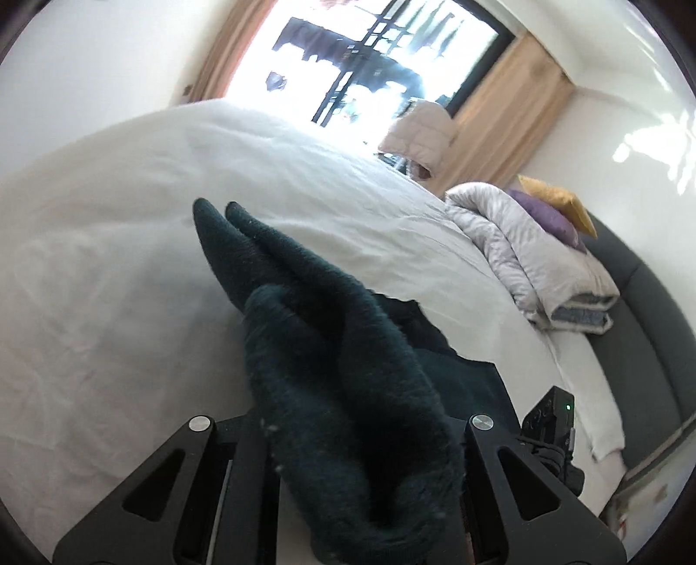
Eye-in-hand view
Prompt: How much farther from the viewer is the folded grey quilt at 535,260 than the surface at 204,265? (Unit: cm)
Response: 65.0 centimeters

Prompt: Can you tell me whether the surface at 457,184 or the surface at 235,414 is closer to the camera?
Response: The surface at 235,414

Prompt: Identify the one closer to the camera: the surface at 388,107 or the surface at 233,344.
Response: The surface at 233,344

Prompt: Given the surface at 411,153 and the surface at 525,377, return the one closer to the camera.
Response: The surface at 525,377

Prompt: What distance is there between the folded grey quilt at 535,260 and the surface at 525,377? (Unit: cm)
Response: 60.2 centimeters

